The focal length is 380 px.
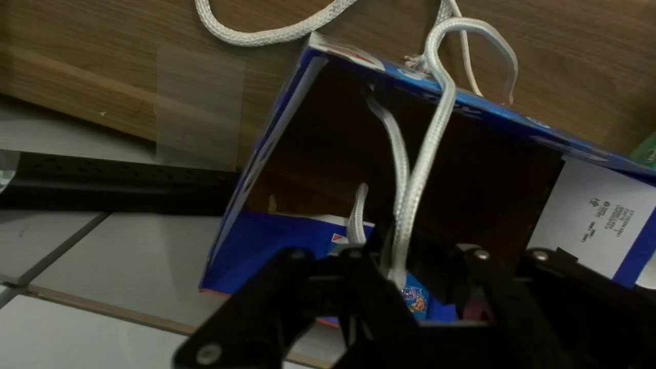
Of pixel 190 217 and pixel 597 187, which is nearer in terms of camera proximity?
pixel 597 187

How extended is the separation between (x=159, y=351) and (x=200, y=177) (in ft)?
0.623

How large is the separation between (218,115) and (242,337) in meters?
0.377

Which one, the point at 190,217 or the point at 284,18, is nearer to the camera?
the point at 190,217

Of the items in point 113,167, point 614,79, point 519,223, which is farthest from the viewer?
point 614,79

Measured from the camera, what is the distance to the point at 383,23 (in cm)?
39.7

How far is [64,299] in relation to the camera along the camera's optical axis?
236 millimetres

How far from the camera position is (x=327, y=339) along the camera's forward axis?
0.284 m

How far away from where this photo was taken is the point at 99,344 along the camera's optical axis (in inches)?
8.57

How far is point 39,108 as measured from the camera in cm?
45.4

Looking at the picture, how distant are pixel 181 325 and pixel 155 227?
0.378ft

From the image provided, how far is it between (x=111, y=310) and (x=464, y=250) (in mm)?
224

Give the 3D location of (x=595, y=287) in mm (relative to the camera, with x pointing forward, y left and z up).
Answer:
(106, -75, -29)

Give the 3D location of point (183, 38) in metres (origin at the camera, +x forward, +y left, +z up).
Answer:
(0.397, 0.155, 0.157)

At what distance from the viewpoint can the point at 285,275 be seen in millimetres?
111

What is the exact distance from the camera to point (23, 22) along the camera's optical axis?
0.389 m

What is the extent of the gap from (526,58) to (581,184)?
21.2 cm

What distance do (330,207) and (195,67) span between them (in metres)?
0.218

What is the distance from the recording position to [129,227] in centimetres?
32.2

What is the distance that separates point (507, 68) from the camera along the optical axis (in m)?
0.412

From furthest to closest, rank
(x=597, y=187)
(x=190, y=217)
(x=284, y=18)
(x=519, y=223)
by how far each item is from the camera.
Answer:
(x=284, y=18), (x=190, y=217), (x=519, y=223), (x=597, y=187)

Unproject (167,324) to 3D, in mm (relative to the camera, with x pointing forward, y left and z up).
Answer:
(246, 106, -90)

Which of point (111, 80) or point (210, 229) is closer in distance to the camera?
point (210, 229)
